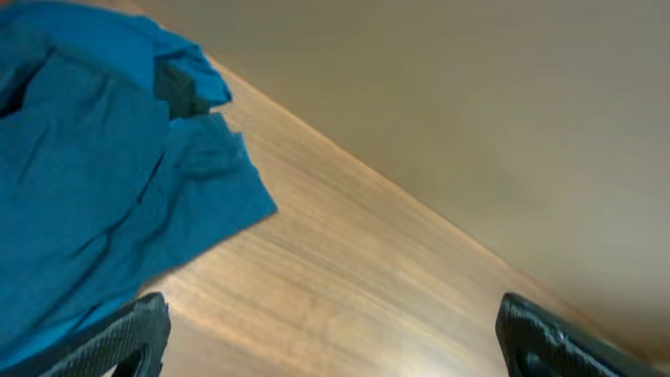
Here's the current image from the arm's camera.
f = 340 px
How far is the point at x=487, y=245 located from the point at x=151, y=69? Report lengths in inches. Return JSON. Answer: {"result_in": 27.1}
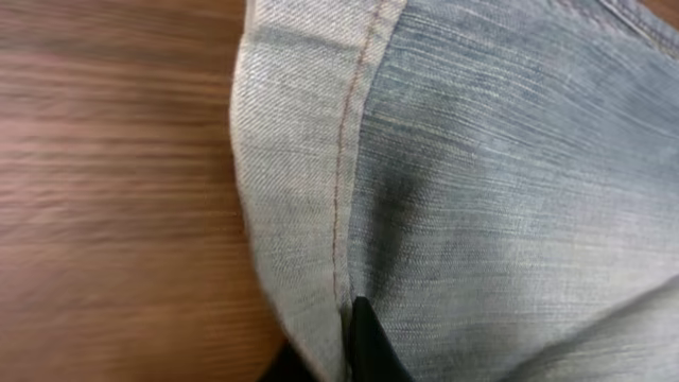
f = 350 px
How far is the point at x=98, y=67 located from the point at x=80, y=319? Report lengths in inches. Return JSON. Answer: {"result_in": 2.3}
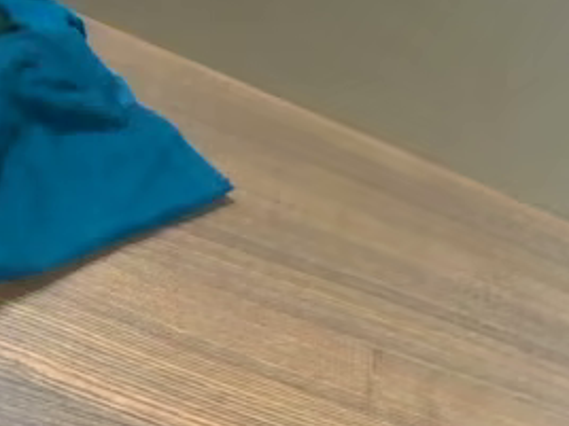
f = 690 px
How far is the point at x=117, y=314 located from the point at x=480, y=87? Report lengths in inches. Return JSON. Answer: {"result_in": 15.3}
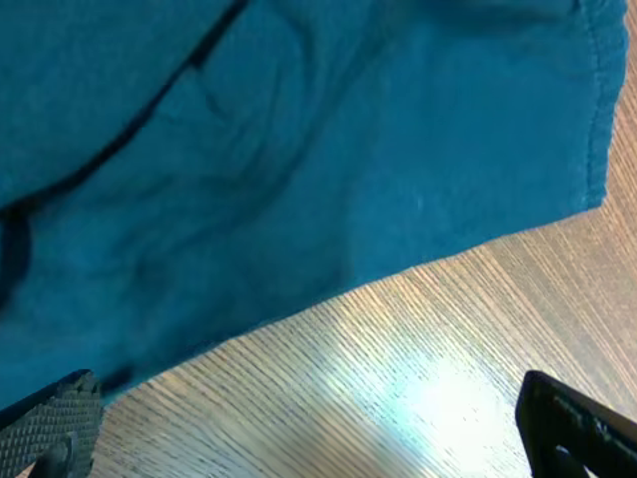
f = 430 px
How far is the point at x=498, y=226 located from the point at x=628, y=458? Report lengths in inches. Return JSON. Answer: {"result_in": 5.0}
